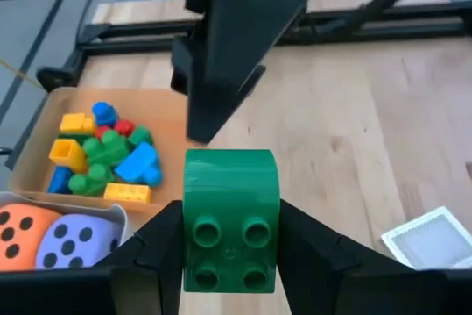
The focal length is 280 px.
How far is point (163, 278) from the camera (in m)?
0.063
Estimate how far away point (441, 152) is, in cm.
39.6
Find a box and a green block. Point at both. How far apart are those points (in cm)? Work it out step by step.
Box: pixel (152, 107), depth ≈ 46.6 cm
Green block: pixel (230, 179), depth ≈ 9.2 cm
Difference across the image ≈ 12.8 cm
Depth difference = 46.6 - 9.2 = 37.4 cm
Distance = √(difference across the image² + depth difference²) = √(12.8² + 37.4²) = 39.5 cm
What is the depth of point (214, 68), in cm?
10.1
